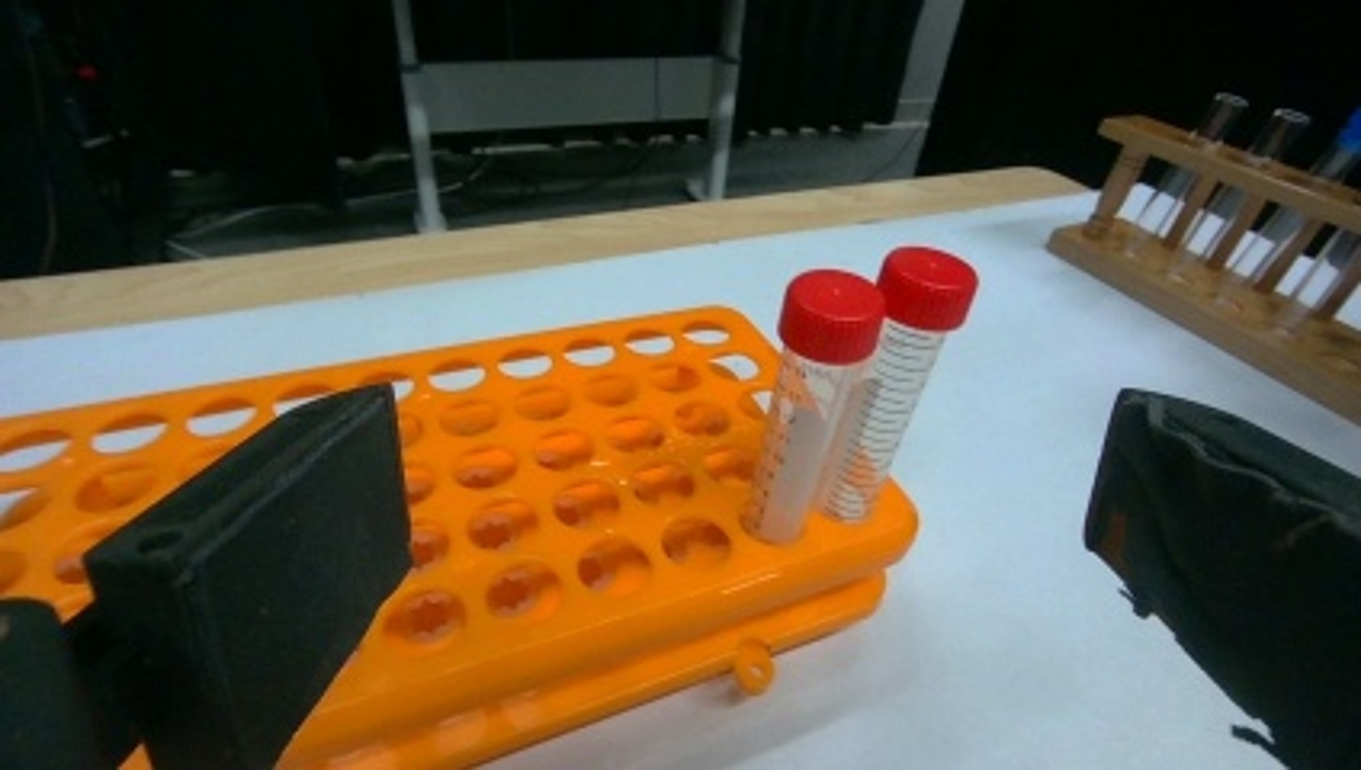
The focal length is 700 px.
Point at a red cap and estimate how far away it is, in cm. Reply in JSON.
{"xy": [832, 299], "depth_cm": 14.2}
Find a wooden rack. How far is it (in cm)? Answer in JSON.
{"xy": [1291, 338], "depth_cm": 36.3}
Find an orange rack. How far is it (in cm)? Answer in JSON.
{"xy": [592, 591], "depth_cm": 16.7}
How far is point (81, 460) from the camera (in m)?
0.186
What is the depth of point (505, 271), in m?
0.414
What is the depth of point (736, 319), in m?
0.268
